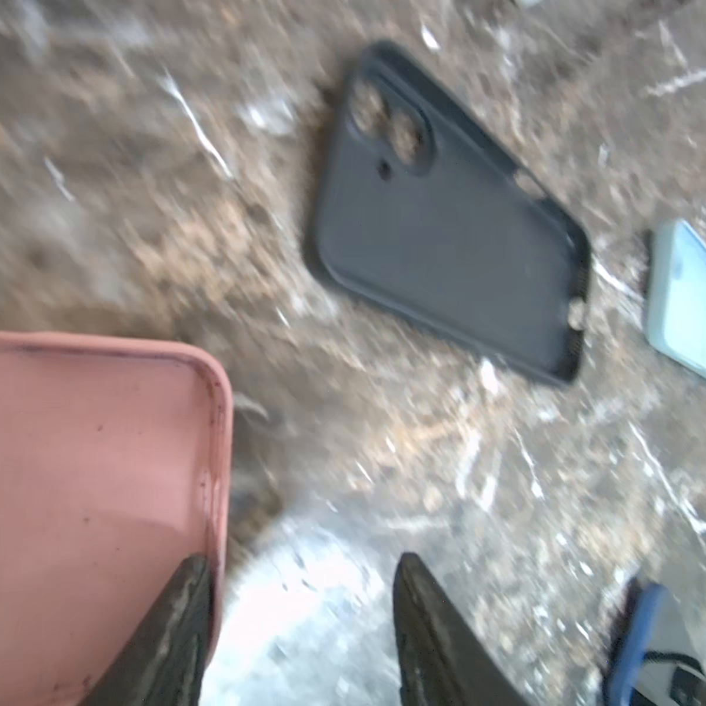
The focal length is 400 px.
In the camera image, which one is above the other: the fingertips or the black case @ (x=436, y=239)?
The black case @ (x=436, y=239) appears above the fingertips in the camera image.

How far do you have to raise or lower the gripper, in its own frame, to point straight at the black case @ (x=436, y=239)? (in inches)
It's 2.3 inches up in the gripper's frame.

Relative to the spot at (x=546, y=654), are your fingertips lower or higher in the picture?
In the picture, the fingertips appear higher than the spot at (x=546, y=654).

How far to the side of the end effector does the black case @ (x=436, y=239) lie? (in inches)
Should be 2.0 inches to the right.

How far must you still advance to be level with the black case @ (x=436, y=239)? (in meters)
Still 0.082 meters.

